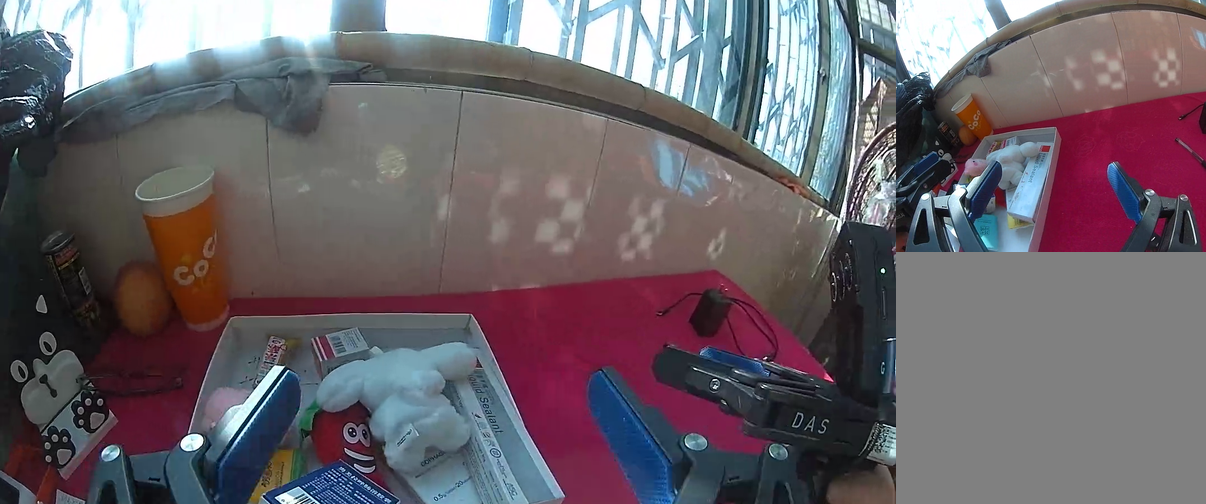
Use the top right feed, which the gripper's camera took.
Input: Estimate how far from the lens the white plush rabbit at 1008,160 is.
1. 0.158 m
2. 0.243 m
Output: 2
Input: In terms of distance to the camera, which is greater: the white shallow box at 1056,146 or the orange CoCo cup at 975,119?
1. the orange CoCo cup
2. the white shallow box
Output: 1
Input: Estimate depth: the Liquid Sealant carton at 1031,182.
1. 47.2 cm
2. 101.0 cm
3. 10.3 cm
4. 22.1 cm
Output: 4
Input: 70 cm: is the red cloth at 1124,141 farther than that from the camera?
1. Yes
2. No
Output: 2
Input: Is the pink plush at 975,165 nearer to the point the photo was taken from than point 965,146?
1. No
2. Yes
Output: 2
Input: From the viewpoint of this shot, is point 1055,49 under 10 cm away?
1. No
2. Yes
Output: 1
